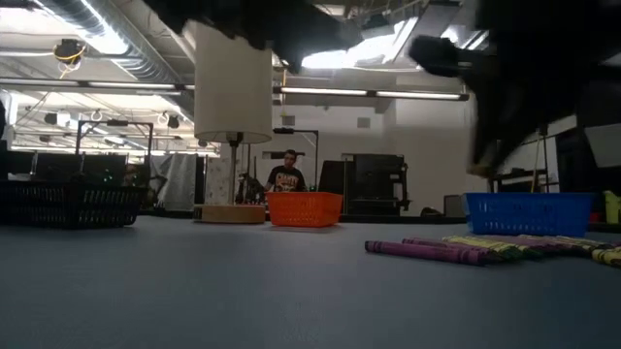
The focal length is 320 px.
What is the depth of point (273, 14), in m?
0.295
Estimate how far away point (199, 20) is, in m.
0.356
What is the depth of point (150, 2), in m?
0.378
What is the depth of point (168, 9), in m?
0.355
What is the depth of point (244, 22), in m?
0.315
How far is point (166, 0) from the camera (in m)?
0.352
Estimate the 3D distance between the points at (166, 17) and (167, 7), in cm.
1.1
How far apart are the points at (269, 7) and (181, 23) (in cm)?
14.6
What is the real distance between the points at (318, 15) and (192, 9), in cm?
15.2
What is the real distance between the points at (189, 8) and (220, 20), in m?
0.044
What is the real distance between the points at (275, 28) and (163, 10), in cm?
15.4
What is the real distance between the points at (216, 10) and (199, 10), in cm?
2.7
